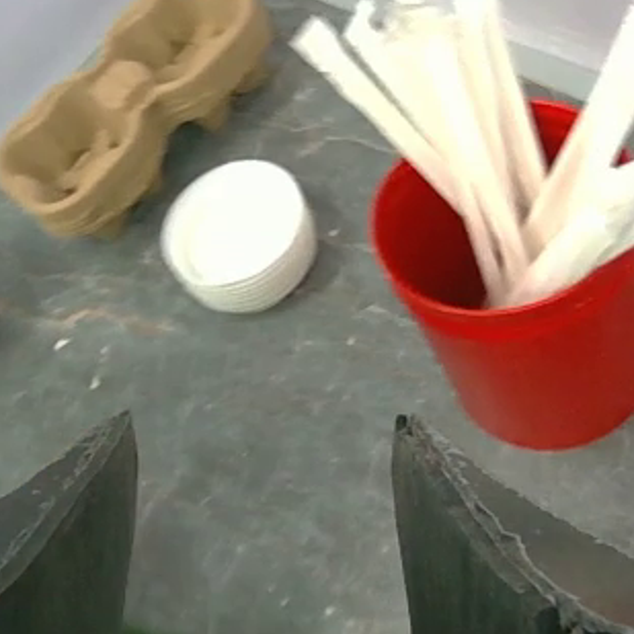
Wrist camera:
How much jaw opening does the round white plastic sip lid at (236, 216) require? Reply in plain English.
About 9.1 centimeters, judging by the image.
Looking at this photo, what's the depth of the round white plastic sip lid at (236, 216)? Reply in plain English.
Close to 54.9 centimeters.
